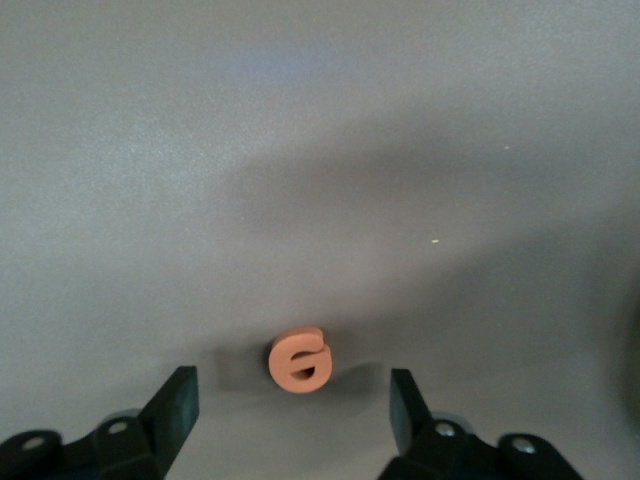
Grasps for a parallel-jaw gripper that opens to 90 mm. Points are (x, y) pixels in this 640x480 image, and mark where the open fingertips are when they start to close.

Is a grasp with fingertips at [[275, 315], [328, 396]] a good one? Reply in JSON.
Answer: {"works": true}

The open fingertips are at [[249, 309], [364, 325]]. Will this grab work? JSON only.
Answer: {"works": false, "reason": "slips"}

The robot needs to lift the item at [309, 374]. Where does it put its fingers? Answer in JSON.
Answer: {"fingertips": [[245, 350], [358, 365]]}

